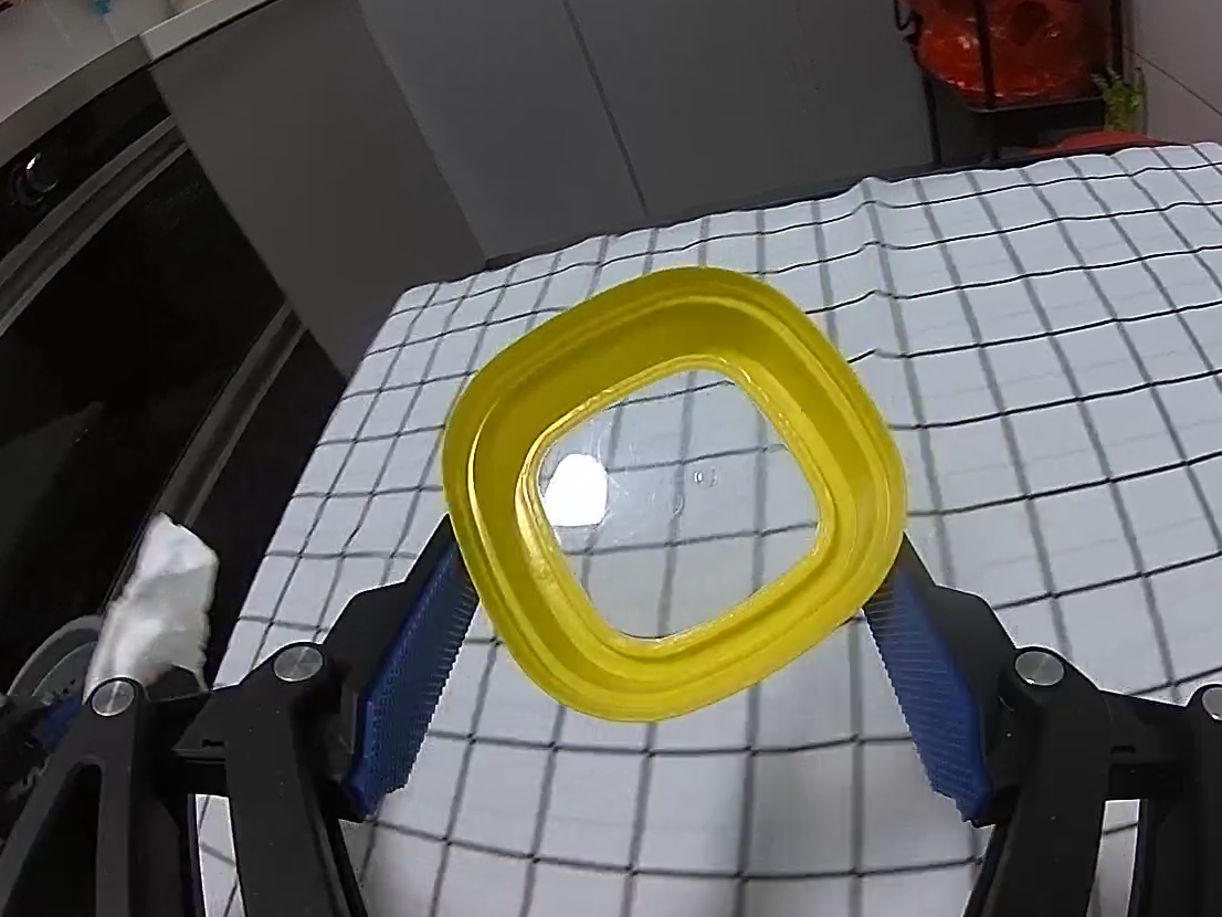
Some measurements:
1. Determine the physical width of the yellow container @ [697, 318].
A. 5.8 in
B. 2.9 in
B
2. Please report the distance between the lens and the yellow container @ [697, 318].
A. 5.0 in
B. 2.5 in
A
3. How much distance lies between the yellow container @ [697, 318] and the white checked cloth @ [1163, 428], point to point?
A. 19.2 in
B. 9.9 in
B
